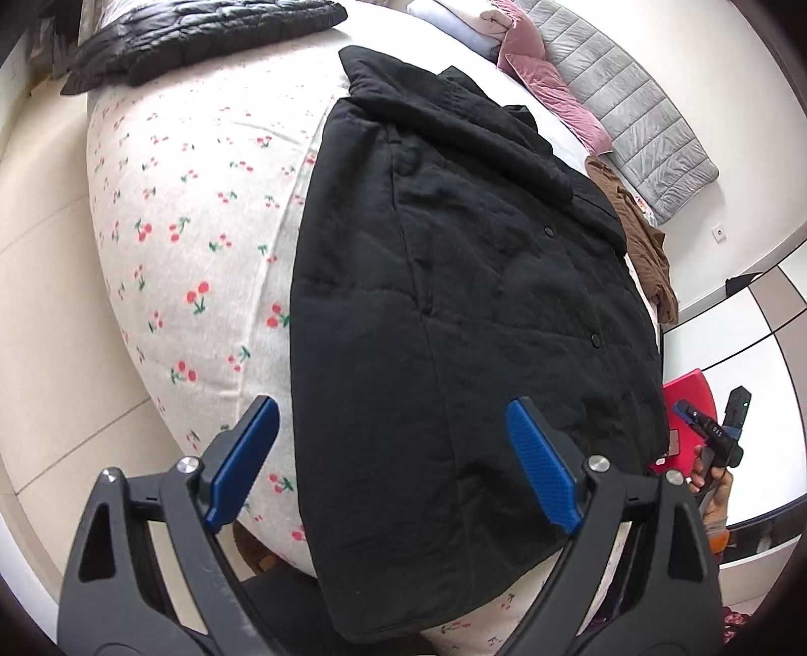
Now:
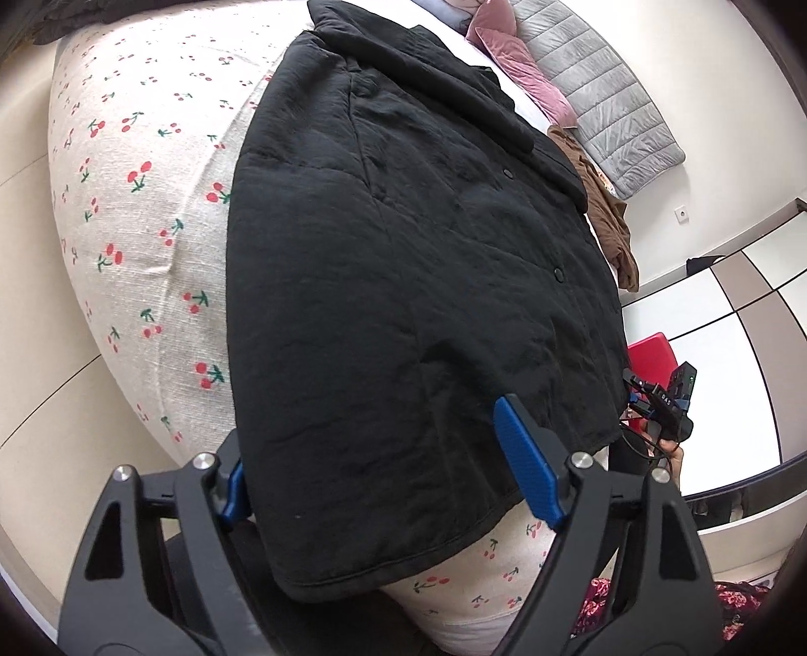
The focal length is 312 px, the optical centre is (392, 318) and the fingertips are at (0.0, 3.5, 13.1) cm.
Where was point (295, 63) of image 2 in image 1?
[335, 149]
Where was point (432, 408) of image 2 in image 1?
[462, 514]
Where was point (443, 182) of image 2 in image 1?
[486, 266]
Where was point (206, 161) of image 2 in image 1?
[261, 281]
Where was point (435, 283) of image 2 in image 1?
[474, 400]
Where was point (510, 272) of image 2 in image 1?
[547, 355]
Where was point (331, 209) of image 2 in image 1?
[383, 347]
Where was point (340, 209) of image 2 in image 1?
[391, 345]
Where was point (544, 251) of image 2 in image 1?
[581, 319]
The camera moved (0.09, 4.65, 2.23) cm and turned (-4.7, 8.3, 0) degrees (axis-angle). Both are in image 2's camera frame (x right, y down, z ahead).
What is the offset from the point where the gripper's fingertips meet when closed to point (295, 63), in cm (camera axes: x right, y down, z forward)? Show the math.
In image 1: (335, 149)
Lens distortion: too large to triangulate
Estimated depth ~ 17.1 cm
Right of the camera ~ -7.5 cm
Down from the camera ~ -19.6 cm
Offset = (right, down, depth) - fingertips = (-7.5, -19.6, 17.1) - (0.0, 3.5, 13.1) = (-7.5, -23.1, 4.0) cm
Would the fingertips close on that exact spot? no
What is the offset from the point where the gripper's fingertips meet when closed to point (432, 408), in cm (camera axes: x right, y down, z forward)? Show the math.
In image 1: (462, 514)
Lens distortion: too large to triangulate
Estimated depth ~ 12.3 cm
Right of the camera ~ 1.7 cm
Down from the camera ~ 3.7 cm
Offset = (right, down, depth) - fingertips = (1.7, 3.7, 12.3) - (0.0, 3.5, 13.1) = (1.7, 0.2, -0.8) cm
Would the fingertips close on that exact spot? yes
